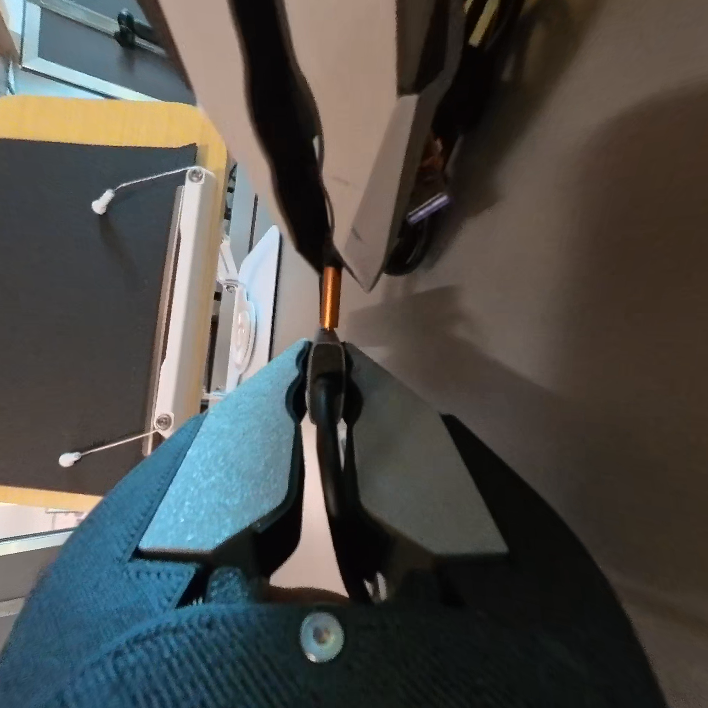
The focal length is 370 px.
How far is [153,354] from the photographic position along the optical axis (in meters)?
0.280

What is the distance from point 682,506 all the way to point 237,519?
0.326 feet

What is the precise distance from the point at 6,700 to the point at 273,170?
0.389 ft

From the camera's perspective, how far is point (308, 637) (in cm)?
4.8

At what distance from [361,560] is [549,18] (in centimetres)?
18.6

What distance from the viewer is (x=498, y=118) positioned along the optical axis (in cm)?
15.6

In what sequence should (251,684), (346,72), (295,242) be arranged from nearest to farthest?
1. (251,684)
2. (346,72)
3. (295,242)

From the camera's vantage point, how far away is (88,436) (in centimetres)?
27.0

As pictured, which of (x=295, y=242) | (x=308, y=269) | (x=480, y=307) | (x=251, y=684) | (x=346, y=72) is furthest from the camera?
(x=308, y=269)

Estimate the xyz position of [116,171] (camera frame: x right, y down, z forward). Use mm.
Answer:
(-199, -151, 305)

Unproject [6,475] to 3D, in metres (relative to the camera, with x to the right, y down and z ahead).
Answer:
(-0.274, 0.096, 0.264)

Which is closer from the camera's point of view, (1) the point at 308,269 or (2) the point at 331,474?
(2) the point at 331,474

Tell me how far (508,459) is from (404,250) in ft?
0.334

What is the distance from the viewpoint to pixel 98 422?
0.272 meters

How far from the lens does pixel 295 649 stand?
4.6 centimetres

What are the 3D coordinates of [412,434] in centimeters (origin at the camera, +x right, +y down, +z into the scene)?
(1.4, 2.0, 9.0)

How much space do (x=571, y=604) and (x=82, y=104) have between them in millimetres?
449

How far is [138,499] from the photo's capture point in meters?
0.068

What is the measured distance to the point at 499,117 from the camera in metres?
0.156

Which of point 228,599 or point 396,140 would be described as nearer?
point 228,599

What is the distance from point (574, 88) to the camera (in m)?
0.131

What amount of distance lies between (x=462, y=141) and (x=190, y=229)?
201mm
